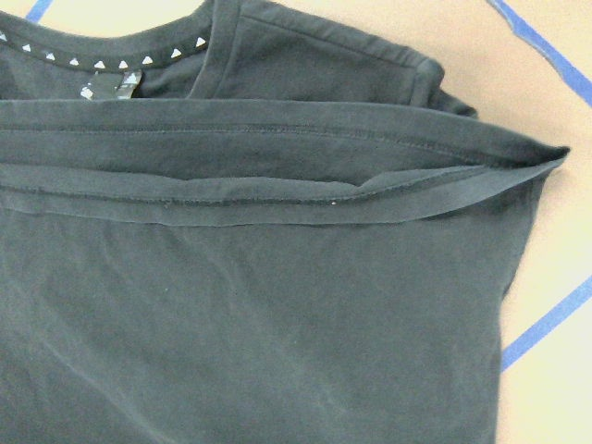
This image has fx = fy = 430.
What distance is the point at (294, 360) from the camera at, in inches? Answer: 10.6
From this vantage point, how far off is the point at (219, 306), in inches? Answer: 10.9
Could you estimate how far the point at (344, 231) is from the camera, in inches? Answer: 10.6
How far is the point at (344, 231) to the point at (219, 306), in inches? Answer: 3.7
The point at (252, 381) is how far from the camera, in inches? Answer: 10.8
